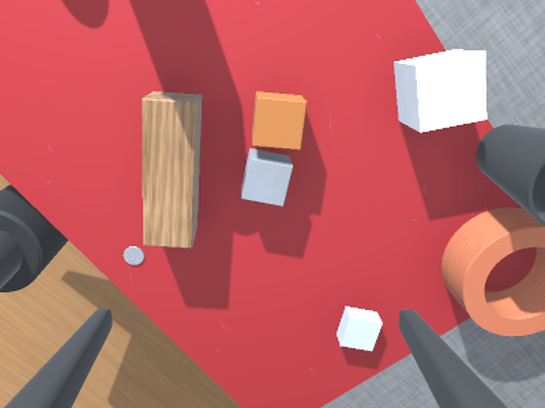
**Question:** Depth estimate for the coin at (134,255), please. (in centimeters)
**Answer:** 43.8 centimeters.

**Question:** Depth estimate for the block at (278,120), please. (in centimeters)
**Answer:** 36.1 centimeters.

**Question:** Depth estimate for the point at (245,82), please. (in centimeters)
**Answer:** 38.7 centimeters.

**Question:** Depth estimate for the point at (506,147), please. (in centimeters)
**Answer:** 37.5 centimeters.

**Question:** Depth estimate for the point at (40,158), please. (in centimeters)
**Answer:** 39.9 centimeters.

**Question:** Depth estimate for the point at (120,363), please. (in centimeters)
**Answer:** 77.5 centimeters.

